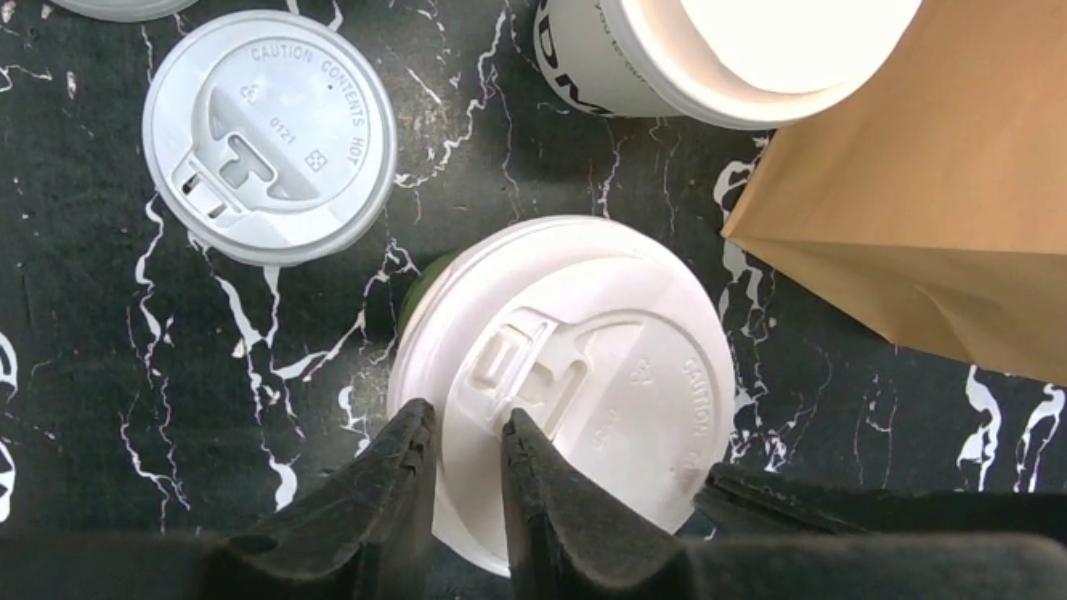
1. Confirm or deny: the white sip lid at [270, 114] is wider than 7 inches.
1. No 2. Yes
1. No
